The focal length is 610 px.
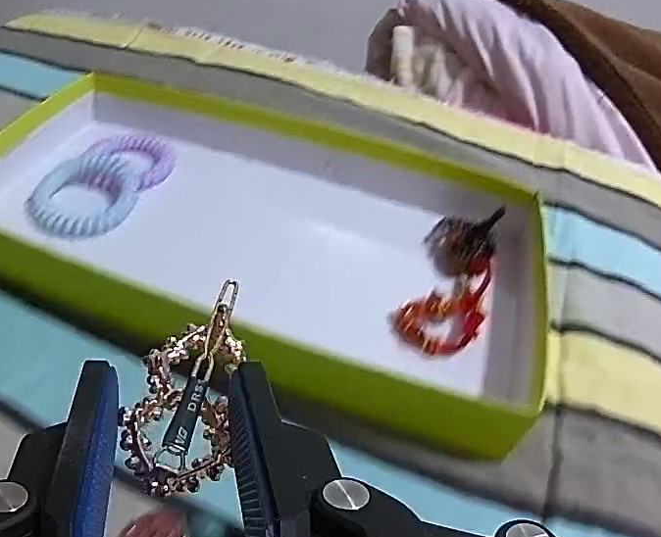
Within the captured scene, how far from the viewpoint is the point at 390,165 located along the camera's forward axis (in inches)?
12.88

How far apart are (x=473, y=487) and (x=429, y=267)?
4.70 inches

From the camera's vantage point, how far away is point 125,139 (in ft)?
1.077

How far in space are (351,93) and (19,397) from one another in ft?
1.029

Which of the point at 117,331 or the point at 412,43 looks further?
the point at 412,43

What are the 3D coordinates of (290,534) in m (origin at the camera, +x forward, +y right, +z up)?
(0.076, -0.004, -0.036)

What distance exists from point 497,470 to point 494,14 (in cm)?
56.8

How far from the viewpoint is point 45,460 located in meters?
0.081

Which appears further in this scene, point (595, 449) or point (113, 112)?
point (113, 112)

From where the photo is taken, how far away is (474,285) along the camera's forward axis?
293 mm

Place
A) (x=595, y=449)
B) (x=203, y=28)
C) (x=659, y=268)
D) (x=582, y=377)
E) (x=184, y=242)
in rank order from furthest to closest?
(x=203, y=28) > (x=659, y=268) > (x=184, y=242) > (x=582, y=377) > (x=595, y=449)

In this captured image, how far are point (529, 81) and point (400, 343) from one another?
415 millimetres

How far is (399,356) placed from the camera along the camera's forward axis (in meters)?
0.256

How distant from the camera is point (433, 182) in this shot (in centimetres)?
32.6

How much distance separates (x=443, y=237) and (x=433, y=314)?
6.3cm

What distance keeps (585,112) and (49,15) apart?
514mm

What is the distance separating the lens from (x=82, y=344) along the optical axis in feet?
0.751

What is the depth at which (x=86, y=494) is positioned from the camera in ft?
0.253

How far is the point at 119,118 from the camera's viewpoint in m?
0.348

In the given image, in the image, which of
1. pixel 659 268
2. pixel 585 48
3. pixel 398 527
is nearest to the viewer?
pixel 398 527

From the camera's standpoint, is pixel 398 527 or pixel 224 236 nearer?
pixel 398 527

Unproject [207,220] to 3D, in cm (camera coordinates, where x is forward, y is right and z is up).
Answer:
(29.9, -6.2, 2.4)

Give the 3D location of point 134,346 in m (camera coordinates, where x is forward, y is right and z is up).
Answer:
(0.233, -0.078, -0.032)
